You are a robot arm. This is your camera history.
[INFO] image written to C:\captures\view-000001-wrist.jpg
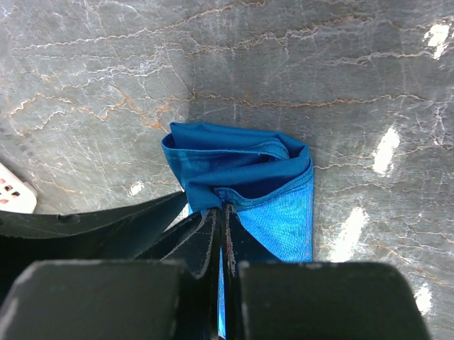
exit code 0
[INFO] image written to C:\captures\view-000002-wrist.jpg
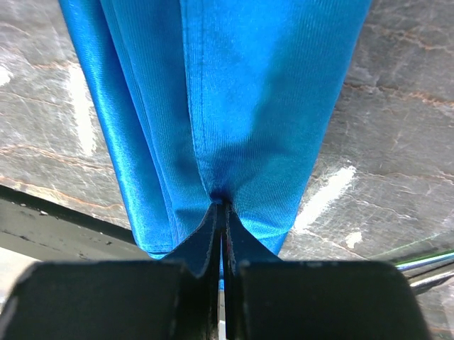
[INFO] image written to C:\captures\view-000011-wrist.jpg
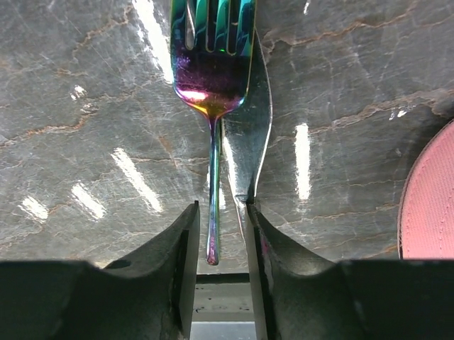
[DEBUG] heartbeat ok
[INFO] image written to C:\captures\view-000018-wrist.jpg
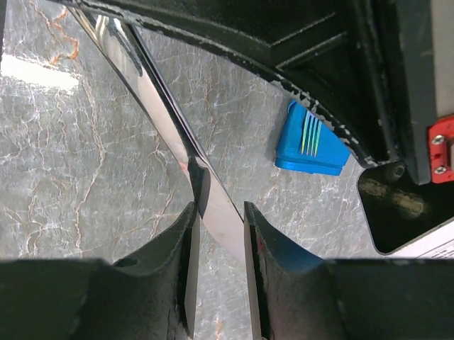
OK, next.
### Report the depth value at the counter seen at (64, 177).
22.9 cm

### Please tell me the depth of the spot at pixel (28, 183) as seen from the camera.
22.1 cm

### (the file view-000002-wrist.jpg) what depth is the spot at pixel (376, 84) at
9.0 cm

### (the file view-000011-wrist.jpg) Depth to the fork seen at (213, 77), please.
8.6 cm

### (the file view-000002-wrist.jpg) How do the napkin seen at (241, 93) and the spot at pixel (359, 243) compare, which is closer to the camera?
the napkin seen at (241, 93)

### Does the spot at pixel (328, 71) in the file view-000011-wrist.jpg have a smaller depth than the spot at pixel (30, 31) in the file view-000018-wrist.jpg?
yes

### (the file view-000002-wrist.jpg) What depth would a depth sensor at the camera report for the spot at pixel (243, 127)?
10.7 cm

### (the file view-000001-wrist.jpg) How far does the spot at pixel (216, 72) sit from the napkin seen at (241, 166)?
5.1 cm

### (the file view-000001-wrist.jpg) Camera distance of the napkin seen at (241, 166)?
14.5 cm

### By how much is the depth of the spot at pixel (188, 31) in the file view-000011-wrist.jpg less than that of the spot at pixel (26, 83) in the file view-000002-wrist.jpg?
4.3 cm

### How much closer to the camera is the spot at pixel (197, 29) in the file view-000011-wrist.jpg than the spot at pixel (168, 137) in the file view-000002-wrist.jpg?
3.6 cm

